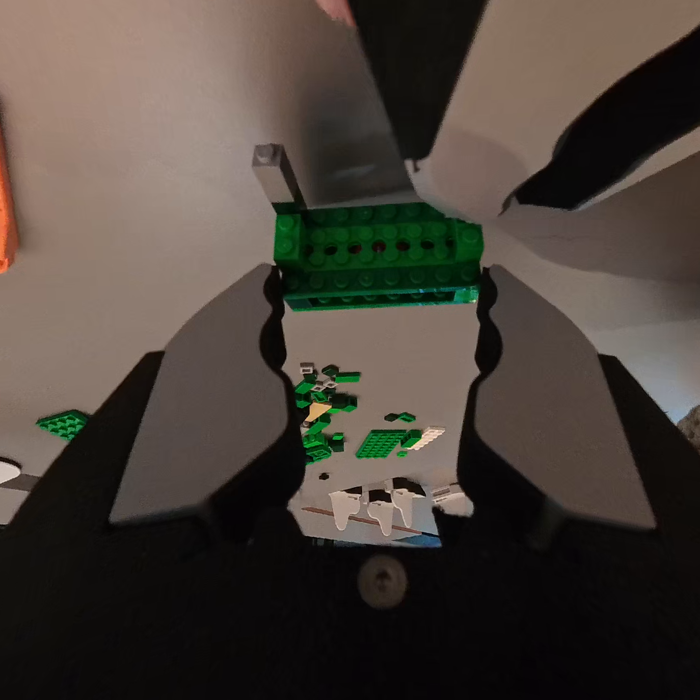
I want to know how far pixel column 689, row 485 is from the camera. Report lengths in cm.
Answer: about 6.4 cm
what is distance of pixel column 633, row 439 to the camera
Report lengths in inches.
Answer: about 2.8 in
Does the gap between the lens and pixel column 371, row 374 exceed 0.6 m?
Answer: no
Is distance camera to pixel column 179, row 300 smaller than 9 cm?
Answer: no
